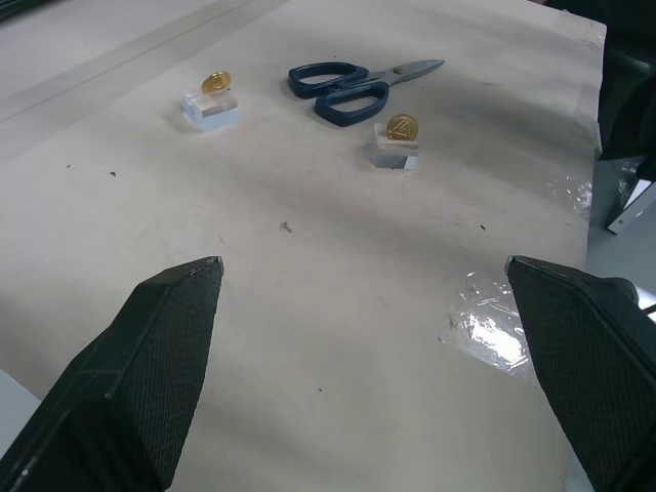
- the gold coin at (404, 125) breadth: 2.3 centimeters
- estimated depth of the gold coin at (404, 125): 29.2 centimeters
